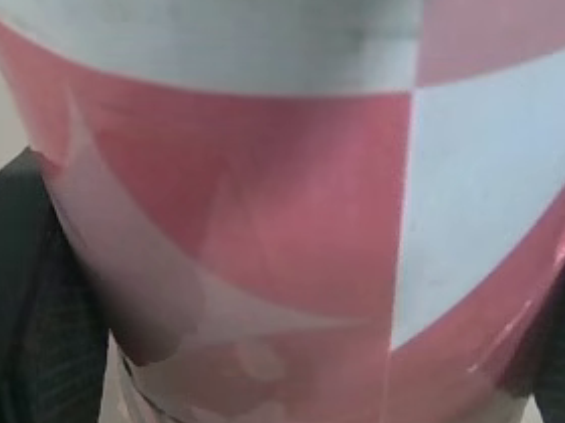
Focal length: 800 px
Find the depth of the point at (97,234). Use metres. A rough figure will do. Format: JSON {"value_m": 0.06}
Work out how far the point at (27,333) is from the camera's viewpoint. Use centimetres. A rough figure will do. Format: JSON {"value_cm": 6}
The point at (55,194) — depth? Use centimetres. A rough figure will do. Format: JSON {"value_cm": 6}
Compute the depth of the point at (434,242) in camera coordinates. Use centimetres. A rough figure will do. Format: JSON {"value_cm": 6}
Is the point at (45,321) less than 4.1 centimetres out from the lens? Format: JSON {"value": false}
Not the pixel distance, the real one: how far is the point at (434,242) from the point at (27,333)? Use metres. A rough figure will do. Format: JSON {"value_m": 0.03}
